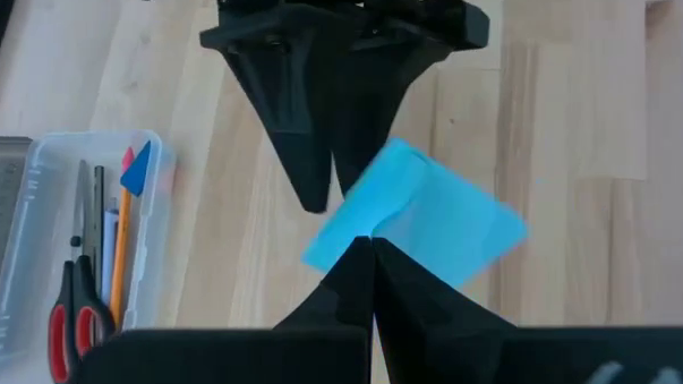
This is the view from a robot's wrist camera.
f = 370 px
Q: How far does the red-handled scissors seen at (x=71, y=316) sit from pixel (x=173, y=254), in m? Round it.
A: 0.09 m.
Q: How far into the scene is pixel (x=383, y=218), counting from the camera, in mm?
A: 140 mm.
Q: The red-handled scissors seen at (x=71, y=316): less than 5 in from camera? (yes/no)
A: No.
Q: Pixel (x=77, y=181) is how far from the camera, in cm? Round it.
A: 34 cm.
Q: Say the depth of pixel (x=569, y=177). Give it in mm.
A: 249 mm.
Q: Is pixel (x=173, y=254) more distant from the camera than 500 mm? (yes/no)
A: No.
